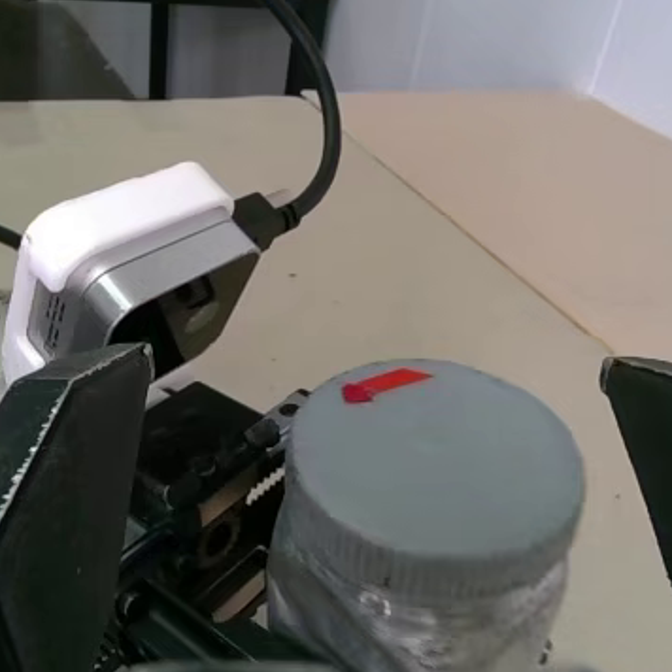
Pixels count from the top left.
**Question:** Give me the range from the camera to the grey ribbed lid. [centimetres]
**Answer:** 11.6 cm

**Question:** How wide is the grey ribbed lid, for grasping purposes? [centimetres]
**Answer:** 4.8 cm

